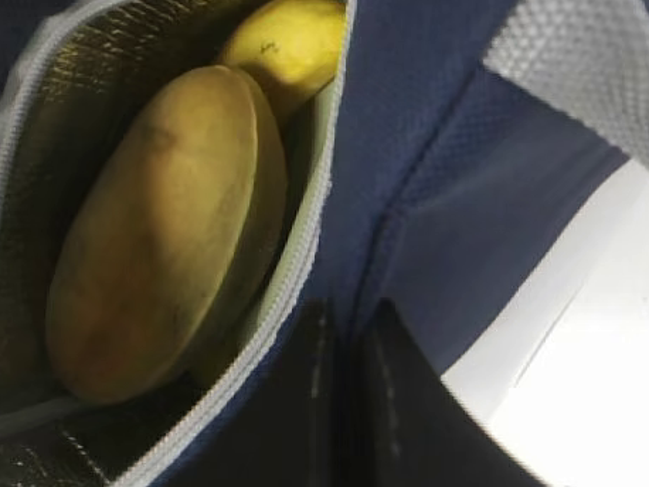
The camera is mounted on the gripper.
Can you see whether the spot at <267, 449> or the spot at <629, 429> is farther from the camera?
The spot at <629, 429>.

distance from camera to the spot at <532, 368>?
30.8 cm.

how about the spot at <526, 431>, is it farther than 19 cm from the camera
Reply YES or NO.
YES.

I'm checking: the spot at <617, 361> further than 20 cm from the camera? Reply YES or NO.
YES.

